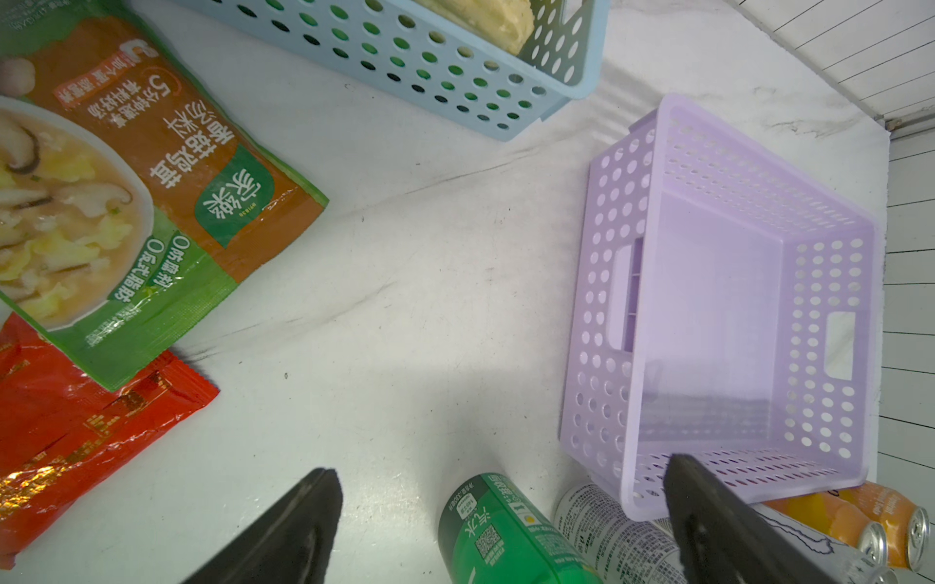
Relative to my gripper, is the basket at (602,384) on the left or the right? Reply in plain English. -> Hmm, right.
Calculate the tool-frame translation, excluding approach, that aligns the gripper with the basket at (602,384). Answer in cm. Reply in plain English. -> It's 8.1cm to the right and 6.6cm down.
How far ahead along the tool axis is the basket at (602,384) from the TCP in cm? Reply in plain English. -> About 11.4cm along the axis.
